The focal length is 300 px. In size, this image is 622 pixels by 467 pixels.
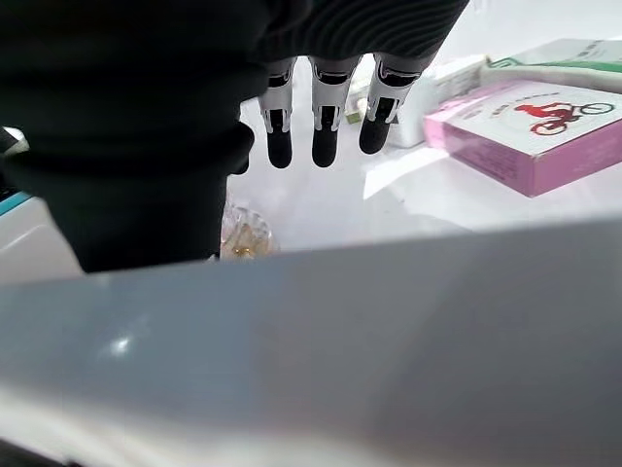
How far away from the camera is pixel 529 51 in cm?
32.6

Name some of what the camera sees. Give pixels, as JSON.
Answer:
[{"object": "jar", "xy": [243, 234]}, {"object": "pink box", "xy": [543, 131]}]
